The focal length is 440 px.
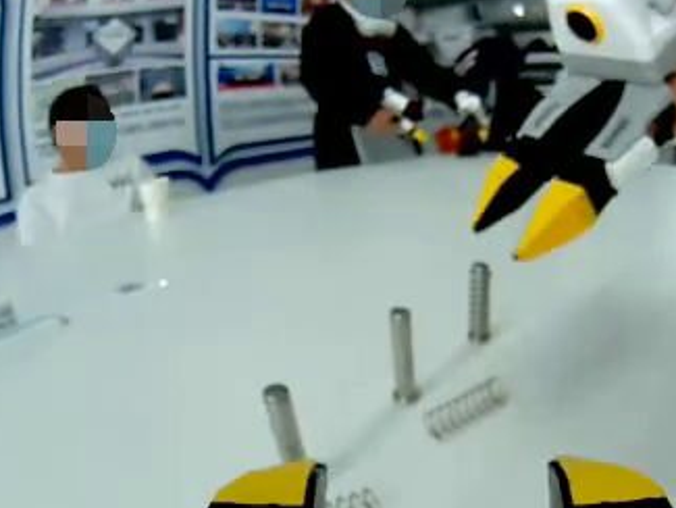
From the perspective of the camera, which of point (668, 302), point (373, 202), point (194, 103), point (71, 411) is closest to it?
point (71, 411)

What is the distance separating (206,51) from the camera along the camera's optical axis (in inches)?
85.08

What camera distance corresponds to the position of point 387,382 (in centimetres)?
27.2

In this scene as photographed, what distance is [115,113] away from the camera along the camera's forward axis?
1.92 m

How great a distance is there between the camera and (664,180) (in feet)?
2.98

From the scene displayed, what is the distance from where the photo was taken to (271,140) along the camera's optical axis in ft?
8.44

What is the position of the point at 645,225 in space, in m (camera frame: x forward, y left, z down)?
(0.543, -0.456, -0.044)

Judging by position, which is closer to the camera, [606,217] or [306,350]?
[306,350]

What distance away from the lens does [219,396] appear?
10.79 inches

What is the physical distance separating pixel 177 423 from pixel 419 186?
2.700 ft

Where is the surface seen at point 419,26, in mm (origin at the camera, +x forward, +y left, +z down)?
(2972, -543, -1721)

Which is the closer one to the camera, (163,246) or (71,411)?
(71,411)

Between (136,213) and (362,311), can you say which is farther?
(136,213)

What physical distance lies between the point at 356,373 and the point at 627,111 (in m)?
0.23

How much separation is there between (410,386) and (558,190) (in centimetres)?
13.8

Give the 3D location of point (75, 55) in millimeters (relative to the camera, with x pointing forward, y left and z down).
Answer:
(1694, 1310, -921)

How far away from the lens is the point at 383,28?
4.411 feet

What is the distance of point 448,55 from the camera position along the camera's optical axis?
253.3 centimetres

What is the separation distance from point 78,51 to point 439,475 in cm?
227.6

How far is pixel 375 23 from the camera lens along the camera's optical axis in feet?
4.38

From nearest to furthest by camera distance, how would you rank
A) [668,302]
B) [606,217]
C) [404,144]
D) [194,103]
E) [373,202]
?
[668,302]
[606,217]
[373,202]
[404,144]
[194,103]

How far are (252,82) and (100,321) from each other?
2.27 metres

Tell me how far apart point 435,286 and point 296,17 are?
2.56 meters
